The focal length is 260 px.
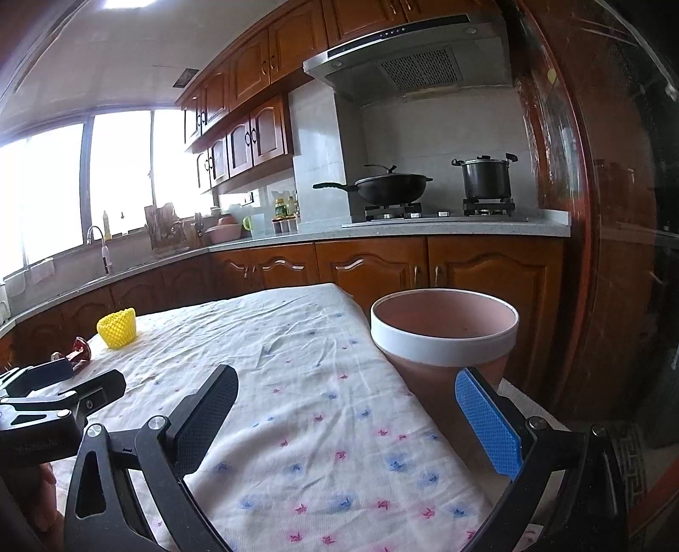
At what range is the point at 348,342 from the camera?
13.18 inches

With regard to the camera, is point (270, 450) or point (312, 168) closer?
point (270, 450)

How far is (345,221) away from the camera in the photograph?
4.267 ft

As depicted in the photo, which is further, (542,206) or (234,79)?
(234,79)

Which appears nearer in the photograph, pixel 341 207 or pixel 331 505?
pixel 331 505

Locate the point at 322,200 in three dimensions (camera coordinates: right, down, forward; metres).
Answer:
(-0.119, -0.486, 1.338)

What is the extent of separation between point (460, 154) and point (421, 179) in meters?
0.343

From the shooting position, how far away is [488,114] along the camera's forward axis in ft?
3.086

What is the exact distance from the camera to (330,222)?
1352mm

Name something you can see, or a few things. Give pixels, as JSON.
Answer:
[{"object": "can", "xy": [80, 350]}, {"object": "foam net", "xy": [117, 328]}]

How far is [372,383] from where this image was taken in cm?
24.3

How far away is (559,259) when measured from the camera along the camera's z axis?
58.0cm

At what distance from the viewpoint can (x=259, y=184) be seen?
1.896 m

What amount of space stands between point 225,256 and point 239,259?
0.478ft

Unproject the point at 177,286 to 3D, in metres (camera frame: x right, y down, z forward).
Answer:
(-1.027, -0.030, 1.371)

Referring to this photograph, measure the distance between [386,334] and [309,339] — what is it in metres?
0.120

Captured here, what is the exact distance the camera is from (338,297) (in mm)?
517

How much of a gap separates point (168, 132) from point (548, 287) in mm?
2869
